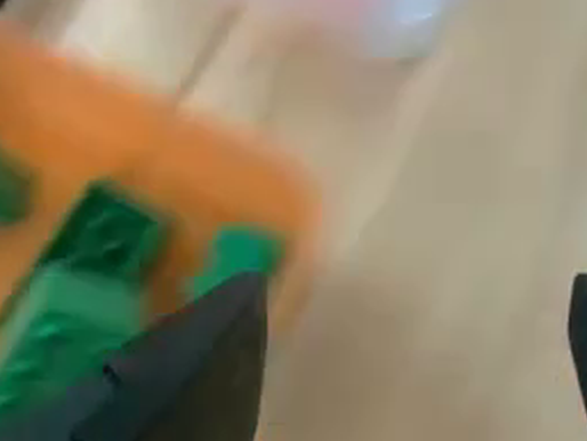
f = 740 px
[request] how far away is the spot at pixel [366, 197] from the camera in this shot
(Unit: m) Digits only.
[reply] 0.278
[request] Roughly how far is the spot at pixel [101, 94] from the spot at pixel [508, 71] in the actual scene, in m? Digits only.
[reply] 0.154
[request] How far does the camera sit from the spot at pixel [101, 94], in m? Digits only.
[reply] 0.265
[request] Is the spot at pixel [508, 71] less than 0.7 m from the camera?
[reply] Yes.
[request] Could you estimate how far the spot at pixel [138, 289] is from the camera, in m? Digits only.
[reply] 0.269
[request] How far is the spot at pixel [366, 197] from the spot at pixel [471, 366], in m? Digits only.
[reply] 0.072
[request] Find the distance between the spot at pixel [334, 298] and the camera. (Unit: m) Digits only.
[reply] 0.269
